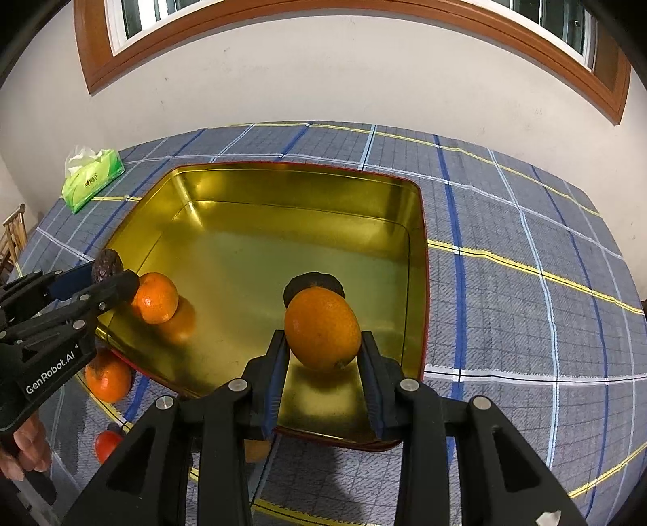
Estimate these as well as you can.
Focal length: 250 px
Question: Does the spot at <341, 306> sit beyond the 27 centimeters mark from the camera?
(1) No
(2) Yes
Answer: (1) No

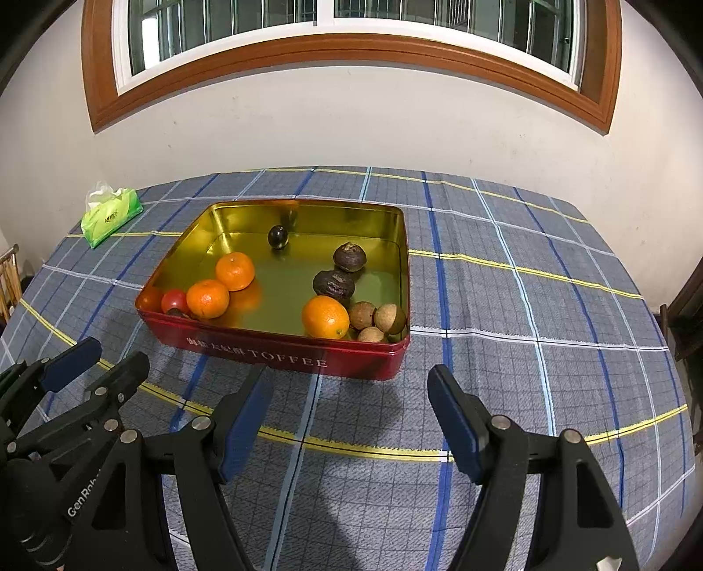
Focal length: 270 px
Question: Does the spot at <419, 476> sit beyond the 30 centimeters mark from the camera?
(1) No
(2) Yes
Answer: (1) No

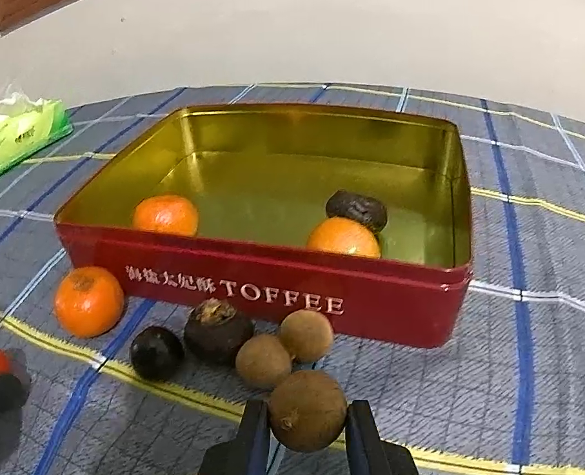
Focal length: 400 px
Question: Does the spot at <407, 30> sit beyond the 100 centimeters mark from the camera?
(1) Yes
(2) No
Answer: (2) No

